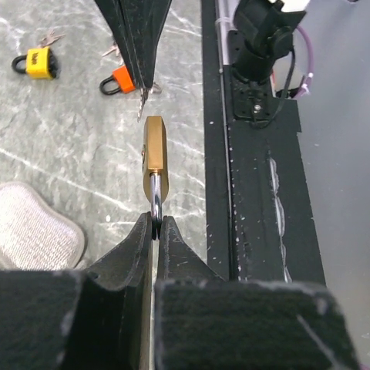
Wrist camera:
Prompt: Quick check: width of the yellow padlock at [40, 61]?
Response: It's about 5.0 cm across.

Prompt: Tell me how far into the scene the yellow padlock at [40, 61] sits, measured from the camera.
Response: Its depth is about 46.6 cm.

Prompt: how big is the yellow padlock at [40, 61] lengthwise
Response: It measures roughly 7.4 cm.

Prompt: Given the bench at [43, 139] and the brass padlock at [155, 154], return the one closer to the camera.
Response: The brass padlock is the nearer one.

